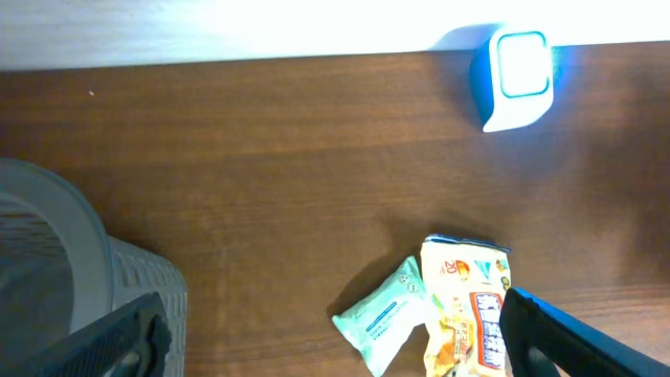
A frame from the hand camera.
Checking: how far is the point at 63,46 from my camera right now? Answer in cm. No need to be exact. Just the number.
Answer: 45
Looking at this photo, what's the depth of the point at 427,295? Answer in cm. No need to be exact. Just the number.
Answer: 42
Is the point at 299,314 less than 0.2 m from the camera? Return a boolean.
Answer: false
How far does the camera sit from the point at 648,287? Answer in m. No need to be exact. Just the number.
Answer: 0.48
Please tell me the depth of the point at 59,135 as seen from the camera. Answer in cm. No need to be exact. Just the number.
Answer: 47
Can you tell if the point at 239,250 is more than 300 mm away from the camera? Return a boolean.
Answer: true
